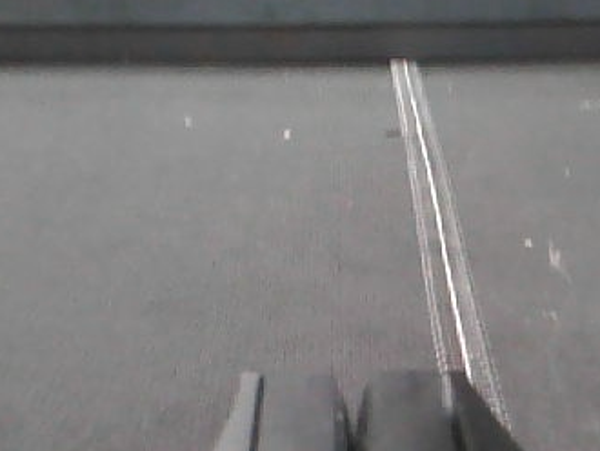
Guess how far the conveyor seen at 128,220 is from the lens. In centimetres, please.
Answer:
It's roughly 60.6 centimetres from the lens.
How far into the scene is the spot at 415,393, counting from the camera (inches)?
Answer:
It's about 4.2 inches away.
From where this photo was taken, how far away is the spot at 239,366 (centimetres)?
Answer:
I'd estimate 45.6 centimetres.
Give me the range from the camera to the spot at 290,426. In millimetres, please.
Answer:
About 100 millimetres.
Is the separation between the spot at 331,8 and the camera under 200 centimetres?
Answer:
yes
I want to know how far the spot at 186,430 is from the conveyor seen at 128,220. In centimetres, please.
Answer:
~22.5 centimetres
